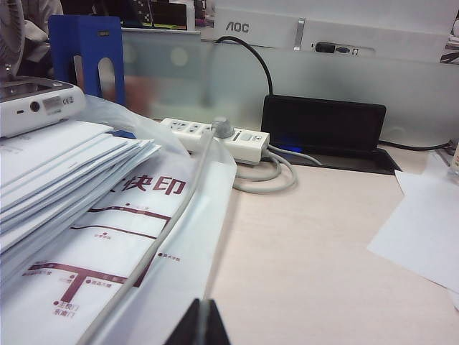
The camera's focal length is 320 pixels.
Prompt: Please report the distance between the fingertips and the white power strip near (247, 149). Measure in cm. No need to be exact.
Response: 43

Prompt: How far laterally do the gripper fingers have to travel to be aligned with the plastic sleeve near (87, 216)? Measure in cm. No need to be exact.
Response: left: 15

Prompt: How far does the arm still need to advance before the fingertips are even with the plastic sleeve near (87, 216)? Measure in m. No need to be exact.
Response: 0.21

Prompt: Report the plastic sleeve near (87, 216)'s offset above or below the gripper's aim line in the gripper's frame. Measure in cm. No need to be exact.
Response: down: 13

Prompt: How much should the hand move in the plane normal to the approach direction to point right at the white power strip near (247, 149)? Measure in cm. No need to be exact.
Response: right: 2, down: 14

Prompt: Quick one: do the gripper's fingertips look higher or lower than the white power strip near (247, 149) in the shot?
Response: lower

